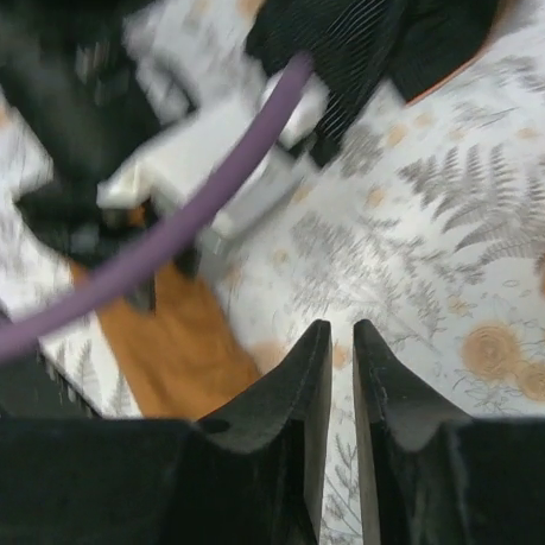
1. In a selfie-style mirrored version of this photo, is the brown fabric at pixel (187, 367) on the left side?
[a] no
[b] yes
a
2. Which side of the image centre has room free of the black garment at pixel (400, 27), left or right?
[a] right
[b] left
b
